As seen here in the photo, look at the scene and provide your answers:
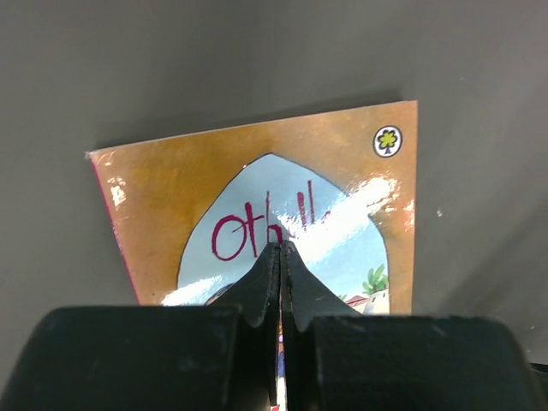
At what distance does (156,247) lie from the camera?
13.2 centimetres

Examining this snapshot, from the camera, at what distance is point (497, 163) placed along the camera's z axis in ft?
0.54

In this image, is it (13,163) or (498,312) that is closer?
(13,163)

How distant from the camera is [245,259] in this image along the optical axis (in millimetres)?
142

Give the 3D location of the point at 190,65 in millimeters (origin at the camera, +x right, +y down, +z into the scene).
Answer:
(-32, -51, 120)

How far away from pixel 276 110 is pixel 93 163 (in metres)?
0.07

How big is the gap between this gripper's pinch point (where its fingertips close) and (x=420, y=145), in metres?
0.08

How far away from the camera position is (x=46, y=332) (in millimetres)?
33

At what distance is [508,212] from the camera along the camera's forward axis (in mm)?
178

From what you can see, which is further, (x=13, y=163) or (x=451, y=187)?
(x=451, y=187)

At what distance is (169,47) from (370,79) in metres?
0.08

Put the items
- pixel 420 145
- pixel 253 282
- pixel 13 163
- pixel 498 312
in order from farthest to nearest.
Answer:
pixel 498 312 > pixel 420 145 > pixel 13 163 > pixel 253 282

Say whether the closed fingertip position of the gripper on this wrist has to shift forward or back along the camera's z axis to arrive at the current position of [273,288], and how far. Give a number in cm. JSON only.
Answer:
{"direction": "back", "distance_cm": 5.6}

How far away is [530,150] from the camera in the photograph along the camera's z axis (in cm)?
16.8

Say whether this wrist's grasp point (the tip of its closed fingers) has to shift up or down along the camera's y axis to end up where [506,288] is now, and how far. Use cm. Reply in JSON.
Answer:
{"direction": "down", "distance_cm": 3.1}

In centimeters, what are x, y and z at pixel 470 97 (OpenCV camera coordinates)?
(8.7, -4.9, 15.0)

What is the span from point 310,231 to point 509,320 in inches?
6.31

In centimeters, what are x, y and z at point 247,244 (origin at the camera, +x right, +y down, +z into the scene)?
(-1.3, 1.6, 13.9)

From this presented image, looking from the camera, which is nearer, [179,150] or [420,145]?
[179,150]

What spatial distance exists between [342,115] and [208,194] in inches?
2.38

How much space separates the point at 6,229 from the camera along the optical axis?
0.411 ft

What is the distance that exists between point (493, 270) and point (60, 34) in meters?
0.23

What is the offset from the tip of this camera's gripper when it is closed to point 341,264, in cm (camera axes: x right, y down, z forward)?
(2.8, 0.8, 0.5)

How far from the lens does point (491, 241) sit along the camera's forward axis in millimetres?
183

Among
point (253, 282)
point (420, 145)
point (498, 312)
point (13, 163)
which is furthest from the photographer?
point (498, 312)

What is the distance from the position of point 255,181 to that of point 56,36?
8.2 centimetres

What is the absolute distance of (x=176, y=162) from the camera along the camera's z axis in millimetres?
122
